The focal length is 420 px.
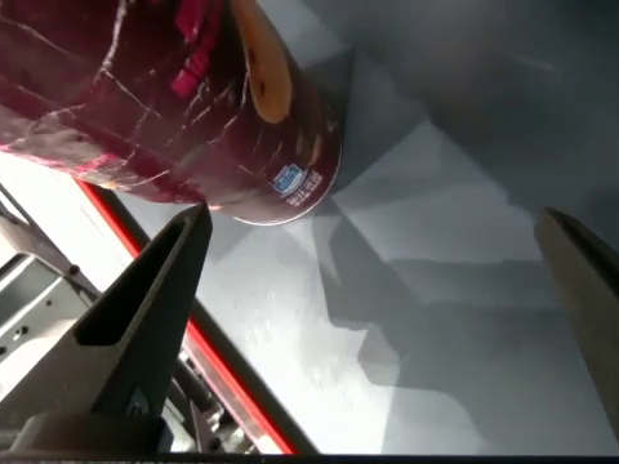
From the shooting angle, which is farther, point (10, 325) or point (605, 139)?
point (10, 325)

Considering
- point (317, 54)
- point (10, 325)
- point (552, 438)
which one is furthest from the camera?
point (10, 325)

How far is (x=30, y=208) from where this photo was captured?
0.453 meters

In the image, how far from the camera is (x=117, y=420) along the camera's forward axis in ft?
0.219

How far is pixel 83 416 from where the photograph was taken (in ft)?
0.216

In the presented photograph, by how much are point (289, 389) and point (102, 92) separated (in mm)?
154

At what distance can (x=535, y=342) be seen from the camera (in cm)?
16.6

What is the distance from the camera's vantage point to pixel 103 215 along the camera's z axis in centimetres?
22.2

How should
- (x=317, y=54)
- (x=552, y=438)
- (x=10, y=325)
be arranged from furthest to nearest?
(x=10, y=325) > (x=317, y=54) > (x=552, y=438)

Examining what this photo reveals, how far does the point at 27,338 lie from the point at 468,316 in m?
0.397

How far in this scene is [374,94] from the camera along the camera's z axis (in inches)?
7.70

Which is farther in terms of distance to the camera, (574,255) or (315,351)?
(315,351)

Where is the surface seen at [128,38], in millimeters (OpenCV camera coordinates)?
(-28, -31, 69)

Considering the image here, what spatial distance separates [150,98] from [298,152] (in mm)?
70

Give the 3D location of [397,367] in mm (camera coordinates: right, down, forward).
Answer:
(39, 59, 179)

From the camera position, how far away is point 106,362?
0.248 feet

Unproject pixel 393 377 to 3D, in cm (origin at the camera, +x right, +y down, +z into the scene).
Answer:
(3.7, 6.3, 18.0)

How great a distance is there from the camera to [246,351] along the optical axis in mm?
198

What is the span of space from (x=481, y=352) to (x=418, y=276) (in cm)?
4.1

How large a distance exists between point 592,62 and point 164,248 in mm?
188

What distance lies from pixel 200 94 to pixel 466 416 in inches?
6.29

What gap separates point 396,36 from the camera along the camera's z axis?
0.642 feet

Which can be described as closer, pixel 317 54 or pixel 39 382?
pixel 39 382
